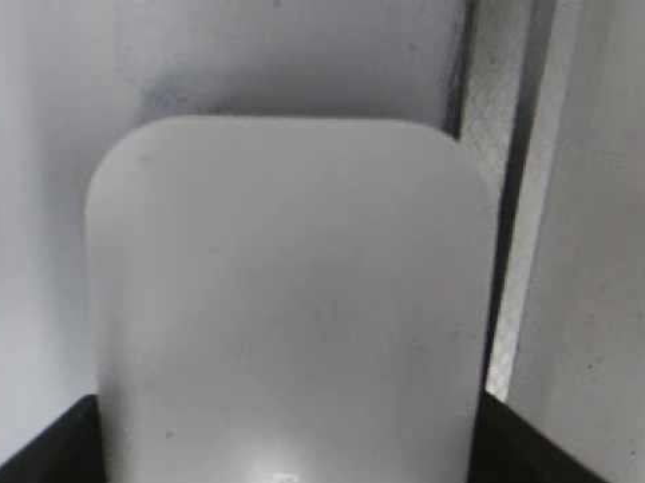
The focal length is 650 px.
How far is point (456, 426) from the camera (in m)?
0.105
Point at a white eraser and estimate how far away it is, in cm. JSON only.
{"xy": [284, 360], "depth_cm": 10.1}
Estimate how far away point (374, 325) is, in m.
0.100
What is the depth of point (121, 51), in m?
0.129
